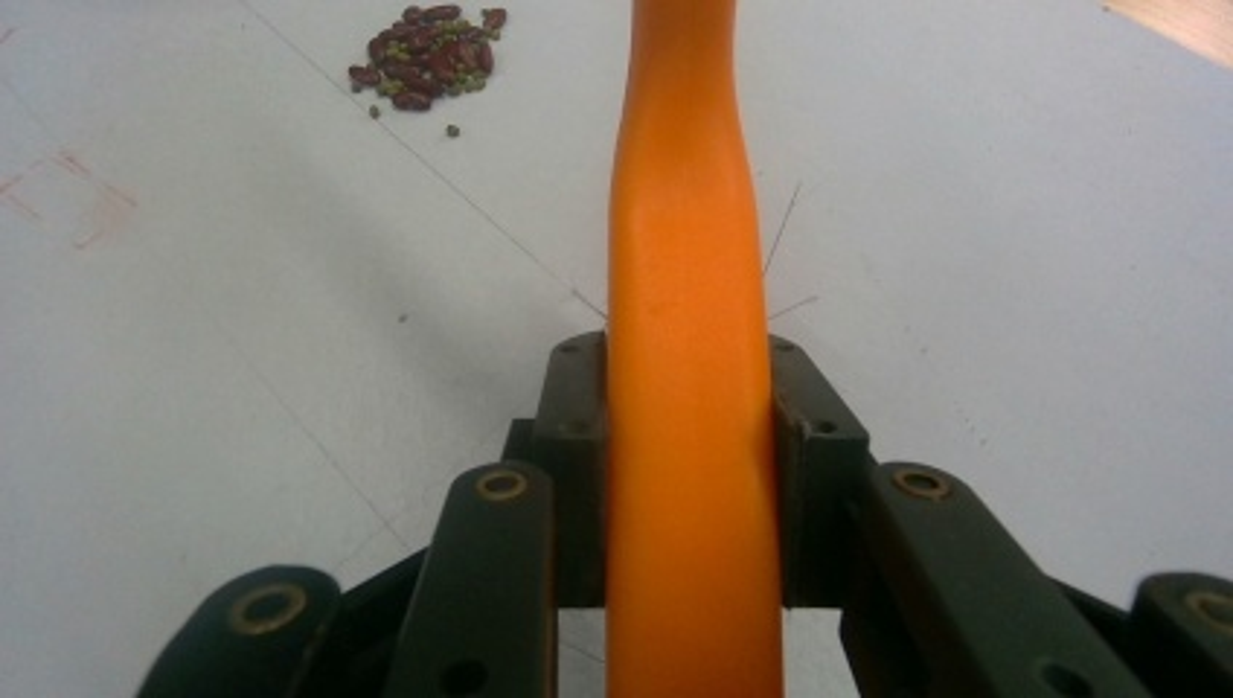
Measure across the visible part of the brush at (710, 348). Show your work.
True size ≈ 2.3 cm
Endpoints: (607, 351), (770, 347)
Size in the image = √((770 − 607)² + (351 − 347)²) = 163 px
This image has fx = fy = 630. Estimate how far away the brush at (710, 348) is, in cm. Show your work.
Distance from the camera = focal length × true size / size in the image = 630 × 2.3 / 163 = 8.9 cm
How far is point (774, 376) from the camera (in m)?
0.091
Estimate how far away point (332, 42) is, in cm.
26.3
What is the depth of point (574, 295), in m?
0.218
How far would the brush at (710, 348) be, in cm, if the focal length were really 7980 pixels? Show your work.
Distance from the camera = focal length × true size / size in the image = 7980 × 2.3 / 163 = 112.6 cm
